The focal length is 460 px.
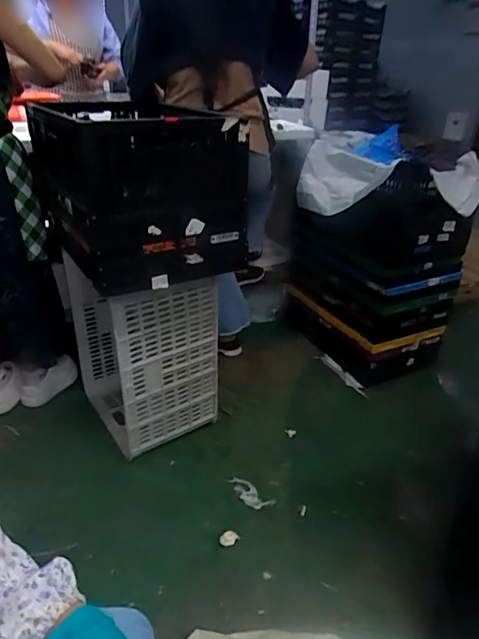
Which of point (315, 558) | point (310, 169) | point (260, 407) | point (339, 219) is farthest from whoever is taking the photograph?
point (310, 169)

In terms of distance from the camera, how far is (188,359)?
1523 millimetres

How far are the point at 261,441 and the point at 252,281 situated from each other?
119.7 centimetres

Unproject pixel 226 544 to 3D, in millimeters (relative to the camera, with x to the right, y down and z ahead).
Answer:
(-37, 621, 1269)

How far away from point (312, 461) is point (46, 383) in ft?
3.616

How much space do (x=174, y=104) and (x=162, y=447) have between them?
1.279 metres

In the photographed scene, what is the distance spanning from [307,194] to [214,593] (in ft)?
5.894

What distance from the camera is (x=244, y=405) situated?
5.847 feet

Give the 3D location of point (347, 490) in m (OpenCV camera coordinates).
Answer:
(0.337, 0.533, 1.430)

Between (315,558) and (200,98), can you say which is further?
(200,98)

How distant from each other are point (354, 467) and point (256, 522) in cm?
38.3

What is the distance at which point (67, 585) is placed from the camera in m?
0.326

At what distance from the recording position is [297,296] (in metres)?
2.483

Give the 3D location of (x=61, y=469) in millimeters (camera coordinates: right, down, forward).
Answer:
(-623, 526, 1603)

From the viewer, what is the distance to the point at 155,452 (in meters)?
1.588

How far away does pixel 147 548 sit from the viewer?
1.308 meters

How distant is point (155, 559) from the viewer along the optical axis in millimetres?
1271

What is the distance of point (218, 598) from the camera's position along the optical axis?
114.7cm

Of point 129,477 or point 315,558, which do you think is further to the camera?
point 129,477

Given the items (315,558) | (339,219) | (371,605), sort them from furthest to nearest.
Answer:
1. (339,219)
2. (315,558)
3. (371,605)

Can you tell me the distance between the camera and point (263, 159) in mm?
2086

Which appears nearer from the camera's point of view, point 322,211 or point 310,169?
point 322,211

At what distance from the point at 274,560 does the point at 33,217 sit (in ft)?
4.155
